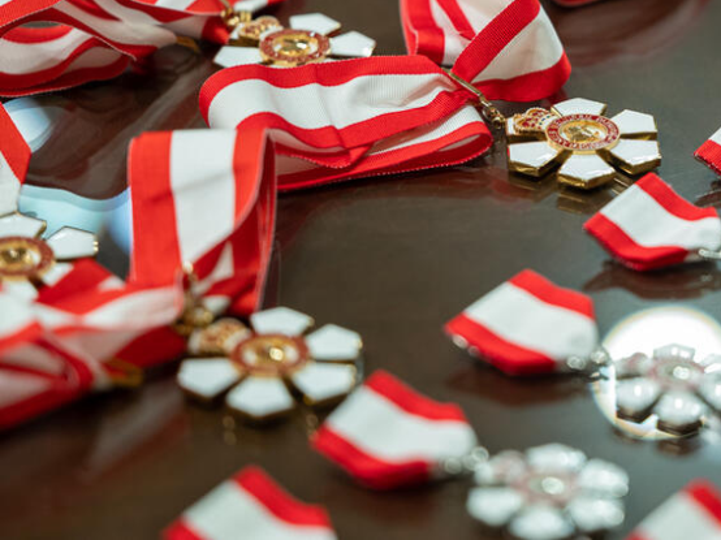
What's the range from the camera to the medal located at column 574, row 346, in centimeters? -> 57.5 cm
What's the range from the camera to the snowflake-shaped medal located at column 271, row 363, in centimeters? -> 57.0 cm
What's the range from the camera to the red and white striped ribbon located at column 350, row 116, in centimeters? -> 65.3 cm
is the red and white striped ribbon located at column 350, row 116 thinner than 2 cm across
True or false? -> false
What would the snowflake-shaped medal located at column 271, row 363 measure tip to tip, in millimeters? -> 44 mm
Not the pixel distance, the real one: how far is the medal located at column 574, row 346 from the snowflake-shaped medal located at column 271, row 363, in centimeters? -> 7.3 cm
